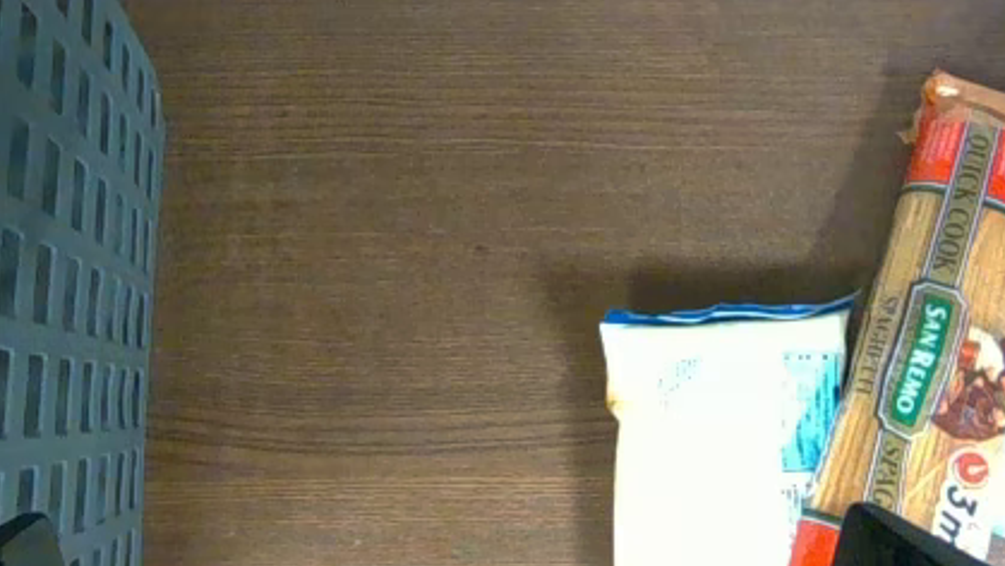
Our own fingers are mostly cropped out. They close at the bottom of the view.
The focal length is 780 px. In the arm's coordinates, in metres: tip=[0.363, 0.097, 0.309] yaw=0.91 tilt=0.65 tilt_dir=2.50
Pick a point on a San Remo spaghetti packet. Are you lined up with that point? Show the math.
San Remo spaghetti packet: at (996, 164)
Where the gripper would land, going straight down: (463, 459)
Error right in the image: about 0.275 m
Error up in the image: about 0.151 m
Image right, in the arm's axes = (cos(yaw), sin(yaw)) = (cos(0.91), sin(0.91)) = (0.614, 0.790)
Image up, in the arm's axes = (-sin(yaw), cos(yaw)) = (-0.790, 0.614)
Move = error right * image right + error up * image up = 0.275 * (0.614, 0.790) + 0.151 * (-0.790, 0.614) = (0.050, 0.310) m
Target = tip + move = (0.363, 0.097) + (0.050, 0.310) = (0.413, 0.407) m
Length of the move = sqrt(0.050^2 + 0.310^2) = 0.314 m
Lined up (within 0.02 m)? 0.314 >= 0.02, so no
